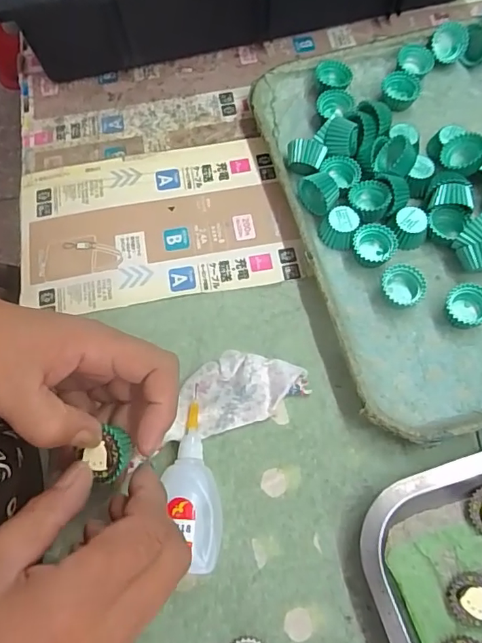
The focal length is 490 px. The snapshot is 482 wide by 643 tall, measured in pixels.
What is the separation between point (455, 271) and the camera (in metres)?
0.369

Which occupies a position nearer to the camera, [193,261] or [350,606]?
[350,606]

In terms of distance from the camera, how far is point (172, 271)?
38.1cm

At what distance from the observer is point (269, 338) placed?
14.14 inches

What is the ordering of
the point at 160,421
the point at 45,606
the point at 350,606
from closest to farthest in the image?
the point at 45,606
the point at 160,421
the point at 350,606

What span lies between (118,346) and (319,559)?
181 mm

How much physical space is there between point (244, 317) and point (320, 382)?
0.239ft

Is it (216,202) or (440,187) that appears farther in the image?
(216,202)

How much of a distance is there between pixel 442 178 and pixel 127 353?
271 mm

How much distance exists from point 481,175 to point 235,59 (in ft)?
0.822

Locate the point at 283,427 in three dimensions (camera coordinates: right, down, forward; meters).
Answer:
(0.029, 0.072, 0.332)

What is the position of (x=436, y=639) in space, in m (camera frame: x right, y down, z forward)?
(0.112, 0.182, 0.280)

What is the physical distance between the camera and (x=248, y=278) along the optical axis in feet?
1.237

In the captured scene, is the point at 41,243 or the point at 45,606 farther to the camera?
the point at 41,243

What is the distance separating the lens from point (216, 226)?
0.393 metres

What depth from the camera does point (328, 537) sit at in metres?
0.307

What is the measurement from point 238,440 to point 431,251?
0.203 meters

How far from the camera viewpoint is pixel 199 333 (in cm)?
35.9

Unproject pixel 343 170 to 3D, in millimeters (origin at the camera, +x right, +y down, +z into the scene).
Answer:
(83, -123, 396)

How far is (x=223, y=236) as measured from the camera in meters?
0.390

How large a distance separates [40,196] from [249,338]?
0.220 m

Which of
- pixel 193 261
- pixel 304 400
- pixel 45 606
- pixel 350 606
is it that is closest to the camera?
pixel 45 606

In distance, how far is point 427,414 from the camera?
1.073 feet
